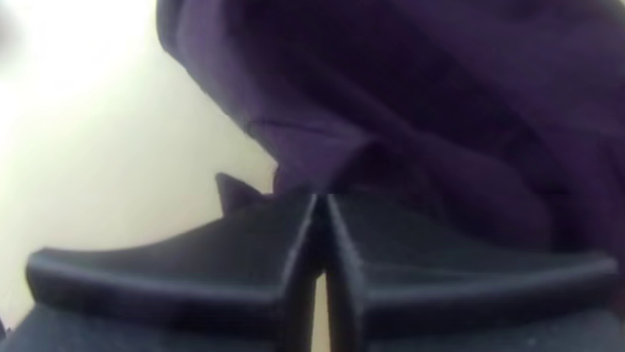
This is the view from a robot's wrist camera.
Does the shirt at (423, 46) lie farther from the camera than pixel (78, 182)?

Nope

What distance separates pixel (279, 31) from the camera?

229 mm

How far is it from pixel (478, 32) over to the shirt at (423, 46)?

33 mm

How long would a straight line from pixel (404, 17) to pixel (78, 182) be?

247 mm

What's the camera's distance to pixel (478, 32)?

212 mm

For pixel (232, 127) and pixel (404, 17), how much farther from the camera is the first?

38 mm

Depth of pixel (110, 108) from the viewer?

280 mm

